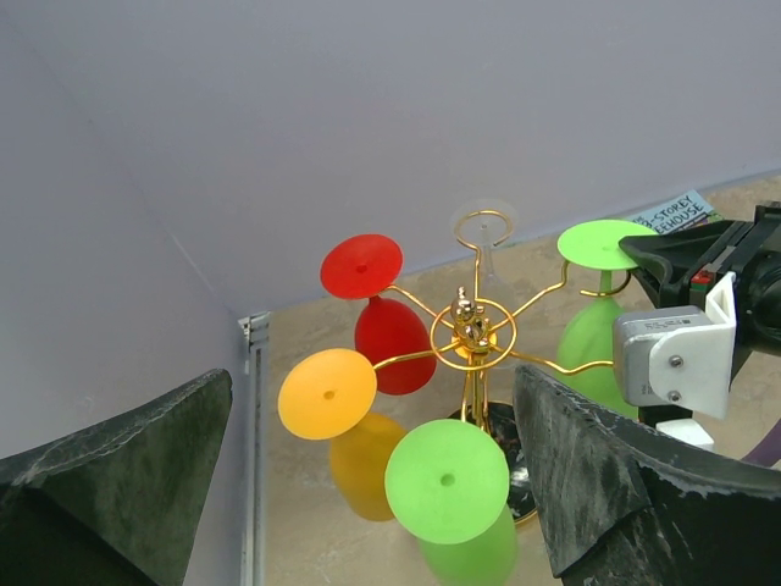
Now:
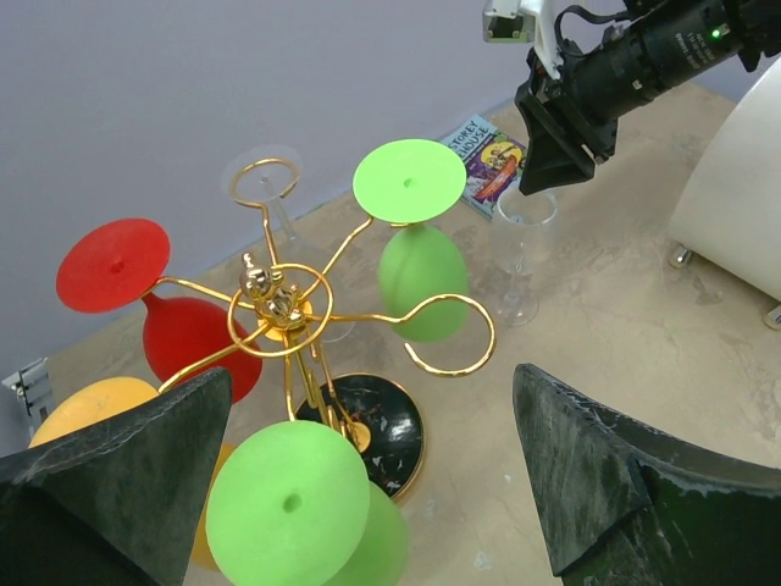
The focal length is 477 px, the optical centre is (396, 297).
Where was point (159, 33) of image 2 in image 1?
[426, 87]
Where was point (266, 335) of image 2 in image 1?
[456, 350]
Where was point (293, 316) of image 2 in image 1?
[481, 343]
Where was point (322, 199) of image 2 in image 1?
[517, 239]
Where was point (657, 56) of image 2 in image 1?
moved
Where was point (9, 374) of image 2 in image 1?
[243, 316]
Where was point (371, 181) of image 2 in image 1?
[572, 250]
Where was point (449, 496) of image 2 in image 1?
hidden
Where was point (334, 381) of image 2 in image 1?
[489, 403]
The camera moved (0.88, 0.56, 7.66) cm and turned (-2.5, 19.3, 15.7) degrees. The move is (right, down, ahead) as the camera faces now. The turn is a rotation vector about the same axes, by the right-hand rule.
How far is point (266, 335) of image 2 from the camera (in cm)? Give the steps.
Same point in image 1: (456, 350)
Lens distortion: small
With the camera's turn undone = (456, 350) rotated by (2.5, -19.3, -15.7) degrees = (305, 333)
Shift in x = 305 − 266 = 39 px
Pixels from centre = 305 − 396 = -91 px
Depth = (focal length × move right − pixels from centre × move ahead) / shift = (477 × 0.88 − (-91) × 7.66) / 39 = (419.76 − (-697.06)) / 39 = 1116.82 / 39 = 28.6 cm
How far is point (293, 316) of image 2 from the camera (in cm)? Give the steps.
Same point in image 1: (481, 343)
Lens distortion: small
With the camera's turn undone = (481, 343) rotated by (2.5, -19.3, -15.7) degrees = (327, 319)
Shift in x = 327 − 293 = 34 px
Pixels from centre = 327 − 396 = -69 px
Depth = (focal length × move right − pixels from centre × move ahead) / shift = (477 × 0.88 − (-69) × 7.66) / 34 = (419.76 − (-528.54)) / 34 = 948.3 / 34 = 27.9 cm
